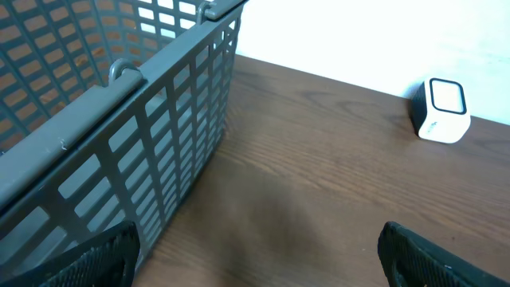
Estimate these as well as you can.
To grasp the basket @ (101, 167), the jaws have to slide left.
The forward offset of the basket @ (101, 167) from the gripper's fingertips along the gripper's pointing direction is 6 centimeters.
